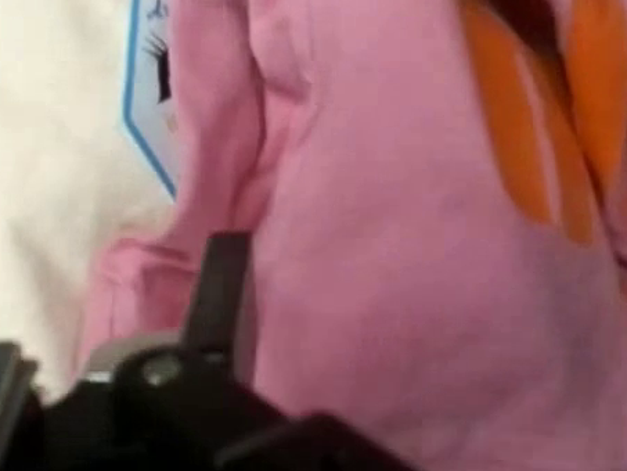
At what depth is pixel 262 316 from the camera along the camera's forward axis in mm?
156

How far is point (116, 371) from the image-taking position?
0.117 metres

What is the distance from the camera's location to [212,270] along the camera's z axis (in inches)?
5.61

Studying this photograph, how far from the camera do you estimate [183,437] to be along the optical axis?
10.5 centimetres

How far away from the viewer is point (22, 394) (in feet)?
0.365

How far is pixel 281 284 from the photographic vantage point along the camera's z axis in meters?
0.158
